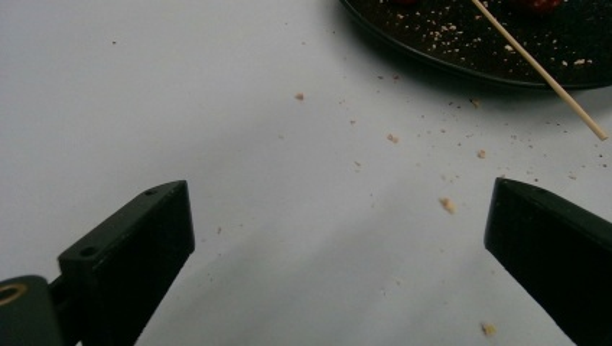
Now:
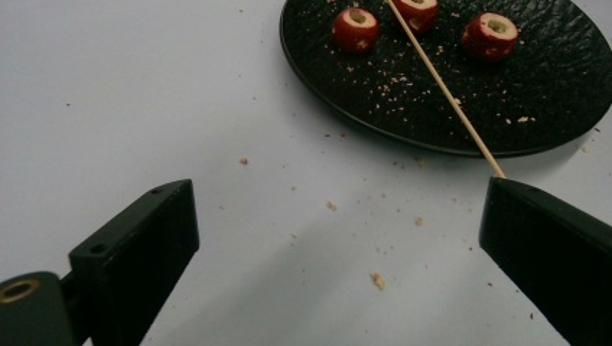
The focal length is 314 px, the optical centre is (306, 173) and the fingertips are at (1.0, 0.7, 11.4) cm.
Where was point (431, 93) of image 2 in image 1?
[482, 41]
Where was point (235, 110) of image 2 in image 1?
[286, 52]
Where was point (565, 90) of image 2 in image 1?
out of view
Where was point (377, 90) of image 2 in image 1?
[429, 35]
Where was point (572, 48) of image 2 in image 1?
out of view
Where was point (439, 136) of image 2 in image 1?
[500, 71]
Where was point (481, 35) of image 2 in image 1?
out of view
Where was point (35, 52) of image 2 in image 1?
out of view
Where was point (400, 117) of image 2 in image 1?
[457, 56]
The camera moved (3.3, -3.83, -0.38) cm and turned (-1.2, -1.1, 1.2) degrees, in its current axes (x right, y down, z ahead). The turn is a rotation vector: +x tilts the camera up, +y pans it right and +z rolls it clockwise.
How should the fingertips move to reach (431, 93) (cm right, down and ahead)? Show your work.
Match in image 1: (482, 41)
Lens distortion: small
Without the rotation = (482, 41) rotated by (1.2, 1.1, -1.2) degrees = (489, 28)
Shift in y = 28 - 93 = -65 px
Pixels from centre = 28 - 173 = -145 px
Depth = (focal length * move down - pixels from centre * move ahead) / shift = (314 * (-3.83) - (-145) * (-0.38)) / (-65) = (-1202.62 - 55.1) / (-65) = -1257.72 / (-65) = 19.3 cm
Right of the camera = (x - centre x) * depth / focal length = (431 - 306) * 19.3 / 314 = 7.7 cm
Down from the camera = (y - centre y) * depth / focal length = (93 - 173) * 19.3 / 314 = -4.9 cm
Offset = (right, down, depth) - fingertips = (7.7, -4.9, 19.3) - (1.0, 0.7, 11.4) = (6.7, -5.6, 7.9) cm
Between the fingers? no
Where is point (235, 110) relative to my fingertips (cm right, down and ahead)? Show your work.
Match in image 1: (286, 52)
Lens distortion: small
Without the rotation = (286, 52) rotated by (1.2, 1.1, -1.2) degrees = (289, 45)
Shift in y = 45 - 110 = -65 px
Pixels from centre = 45 - 173 = -128 px
Depth = (focal length * move down - pixels from centre * move ahead) / shift = (314 * (-3.83) - (-128) * (-0.38)) / (-65) = (-1202.62 - 48.64) / (-65) = -1251.26 / (-65) = 19.3 cm
Right of the camera = (x - centre x) * depth / focal length = (235 - 306) * 19.3 / 314 = -4.4 cm
Down from the camera = (y - centre y) * depth / focal length = (110 - 173) * 19.3 / 314 = -3.9 cm
Offset = (right, down, depth) - fingertips = (-4.4, -3.9, 19.3) - (1.0, 0.7, 11.4) = (-5.4, -4.6, 7.9) cm
Between the fingers? no
